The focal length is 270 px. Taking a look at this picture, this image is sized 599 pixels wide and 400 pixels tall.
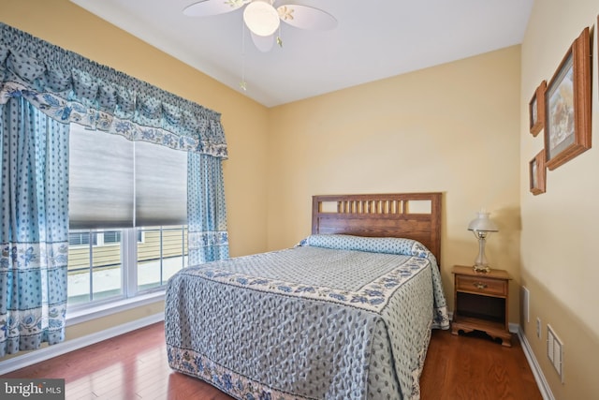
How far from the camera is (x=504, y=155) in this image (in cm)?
258

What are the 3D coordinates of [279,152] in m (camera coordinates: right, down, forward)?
(-0.30, -0.71, 4.06)

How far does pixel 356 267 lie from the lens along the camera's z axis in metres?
2.00

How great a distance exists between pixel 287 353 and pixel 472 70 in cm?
308

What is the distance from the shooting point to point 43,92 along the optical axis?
1873 mm

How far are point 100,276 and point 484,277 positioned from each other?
334 cm

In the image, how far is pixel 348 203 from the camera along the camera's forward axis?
342 centimetres

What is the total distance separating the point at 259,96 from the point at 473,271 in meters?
3.23

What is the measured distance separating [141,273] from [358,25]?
304 cm

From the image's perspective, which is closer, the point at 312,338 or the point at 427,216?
the point at 312,338

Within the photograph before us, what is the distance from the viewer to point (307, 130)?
3.82 meters

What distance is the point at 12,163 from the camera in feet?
5.78

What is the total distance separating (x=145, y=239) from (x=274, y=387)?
200 cm

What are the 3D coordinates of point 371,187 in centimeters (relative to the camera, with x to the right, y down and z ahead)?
(87, -15, 329)

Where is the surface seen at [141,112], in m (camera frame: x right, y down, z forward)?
(-1.44, -0.79, 2.48)

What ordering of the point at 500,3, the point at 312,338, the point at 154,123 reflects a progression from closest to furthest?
the point at 312,338 → the point at 500,3 → the point at 154,123

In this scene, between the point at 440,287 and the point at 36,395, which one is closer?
the point at 36,395

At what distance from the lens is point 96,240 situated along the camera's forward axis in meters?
2.38

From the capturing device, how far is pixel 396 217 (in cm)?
304

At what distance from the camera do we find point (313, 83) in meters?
3.40

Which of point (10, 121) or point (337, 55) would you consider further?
point (337, 55)

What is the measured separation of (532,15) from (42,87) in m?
3.65

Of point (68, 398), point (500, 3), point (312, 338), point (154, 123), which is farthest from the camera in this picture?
point (154, 123)
